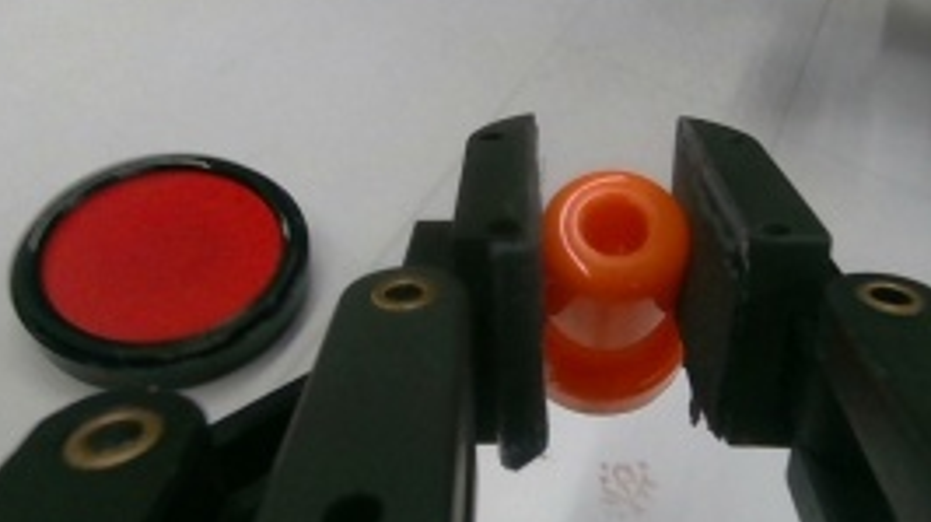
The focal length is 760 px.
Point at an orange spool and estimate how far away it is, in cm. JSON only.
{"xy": [610, 218], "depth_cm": 9.6}
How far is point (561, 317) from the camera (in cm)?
9.7
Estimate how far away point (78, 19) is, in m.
0.258
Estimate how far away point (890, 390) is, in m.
0.062
